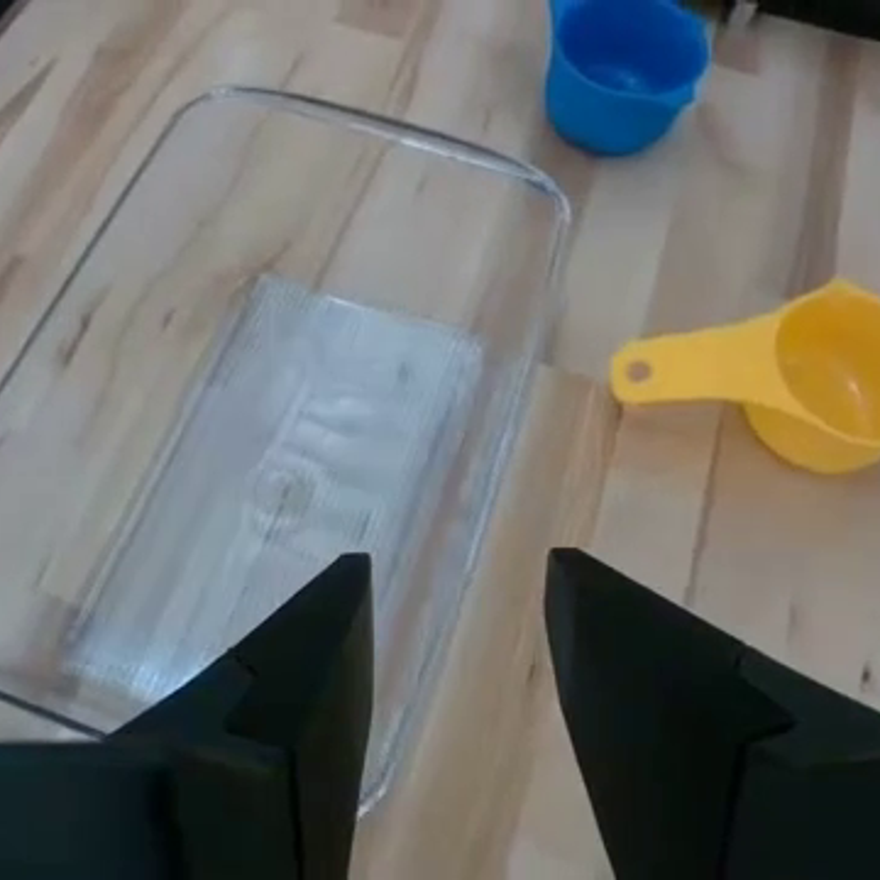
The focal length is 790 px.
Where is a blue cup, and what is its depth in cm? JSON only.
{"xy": [631, 47], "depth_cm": 42.4}
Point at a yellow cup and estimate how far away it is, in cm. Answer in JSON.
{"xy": [844, 377], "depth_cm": 36.1}
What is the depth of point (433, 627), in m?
0.323
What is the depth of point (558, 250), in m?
0.404
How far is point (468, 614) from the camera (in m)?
0.326
